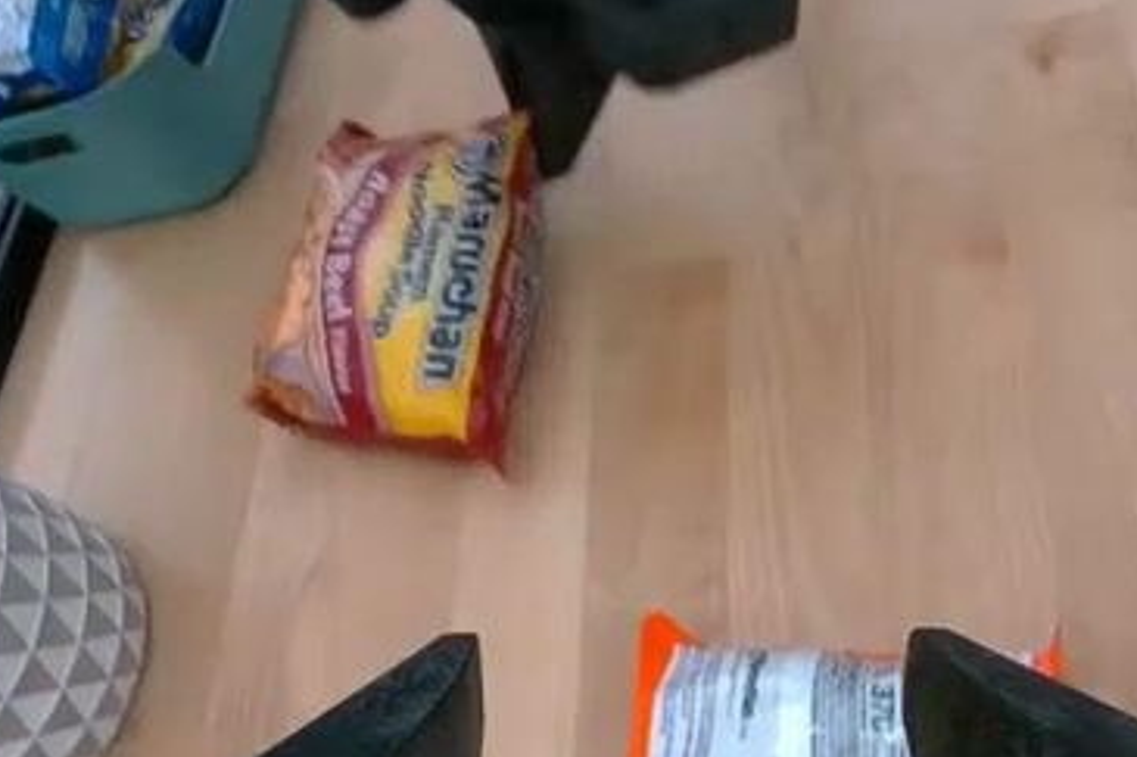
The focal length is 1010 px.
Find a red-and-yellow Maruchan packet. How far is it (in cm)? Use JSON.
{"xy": [390, 350], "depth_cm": 32.8}
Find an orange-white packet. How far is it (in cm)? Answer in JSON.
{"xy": [758, 718], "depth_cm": 25.6}
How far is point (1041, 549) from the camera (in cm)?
28.2
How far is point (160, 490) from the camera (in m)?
0.406
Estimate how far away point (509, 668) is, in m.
0.322
